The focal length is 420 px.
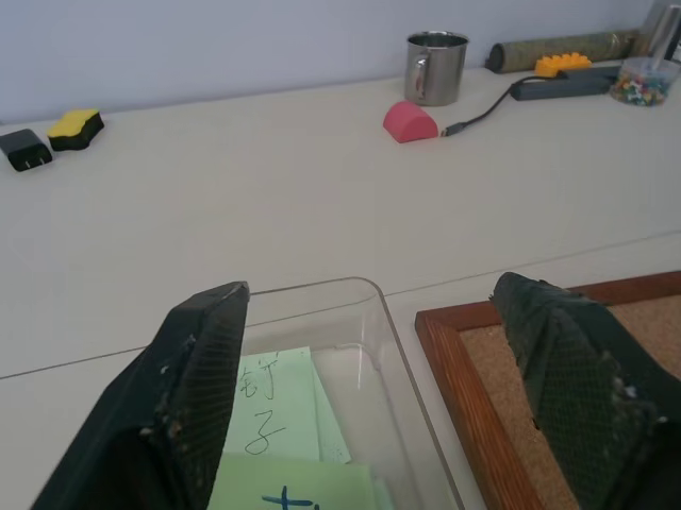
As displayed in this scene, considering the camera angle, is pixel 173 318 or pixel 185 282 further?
pixel 185 282

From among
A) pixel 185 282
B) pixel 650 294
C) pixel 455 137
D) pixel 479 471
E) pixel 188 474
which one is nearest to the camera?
pixel 188 474

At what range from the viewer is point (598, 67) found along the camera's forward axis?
0.608 meters

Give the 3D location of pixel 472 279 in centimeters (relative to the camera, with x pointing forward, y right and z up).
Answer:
(29.8, 9.2, -1.5)

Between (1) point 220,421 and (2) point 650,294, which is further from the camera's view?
(2) point 650,294

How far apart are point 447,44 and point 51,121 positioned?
21.26 inches

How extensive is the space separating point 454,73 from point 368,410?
18.61 inches

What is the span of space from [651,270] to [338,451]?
0.839 ft

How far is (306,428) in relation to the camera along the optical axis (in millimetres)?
205

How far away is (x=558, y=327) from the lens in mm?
76

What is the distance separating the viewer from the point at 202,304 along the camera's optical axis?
8.3 centimetres

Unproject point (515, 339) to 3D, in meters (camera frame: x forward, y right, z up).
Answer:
(0.094, 0.039, -0.018)

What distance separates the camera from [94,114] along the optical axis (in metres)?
0.515

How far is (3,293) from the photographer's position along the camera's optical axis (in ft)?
0.990

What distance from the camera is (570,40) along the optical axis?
0.649m

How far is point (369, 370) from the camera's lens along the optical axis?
24.3 centimetres

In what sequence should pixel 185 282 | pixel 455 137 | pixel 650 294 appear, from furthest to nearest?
pixel 455 137 > pixel 185 282 > pixel 650 294

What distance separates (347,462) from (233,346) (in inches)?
5.30

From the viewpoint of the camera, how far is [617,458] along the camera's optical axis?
6.2 centimetres

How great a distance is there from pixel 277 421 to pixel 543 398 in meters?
0.154

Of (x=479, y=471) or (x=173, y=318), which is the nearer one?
(x=173, y=318)

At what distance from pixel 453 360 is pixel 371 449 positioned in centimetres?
6.4

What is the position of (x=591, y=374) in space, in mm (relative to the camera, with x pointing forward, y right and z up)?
(67, 39, -18)
